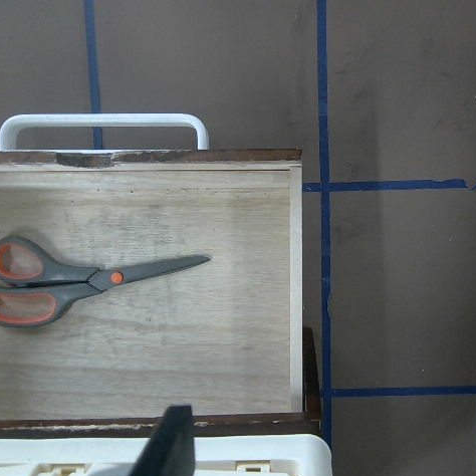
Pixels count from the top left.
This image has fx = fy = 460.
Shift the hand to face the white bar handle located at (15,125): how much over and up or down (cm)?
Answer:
Left by 23.6 centimeters and up by 13.1 centimeters
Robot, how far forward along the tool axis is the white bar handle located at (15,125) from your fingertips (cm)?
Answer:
22.1 centimeters
